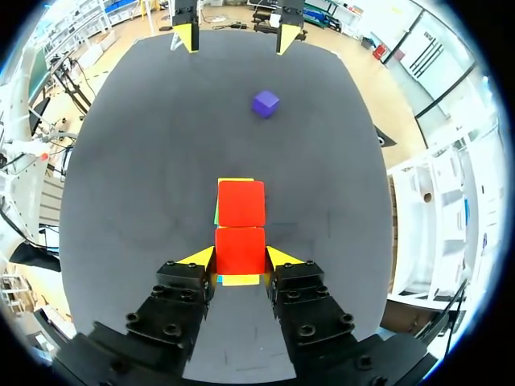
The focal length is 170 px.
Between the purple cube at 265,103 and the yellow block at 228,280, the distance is 24.3 centimetres.
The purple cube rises 2.9 centimetres from the table.
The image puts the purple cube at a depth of 24.3 centimetres.
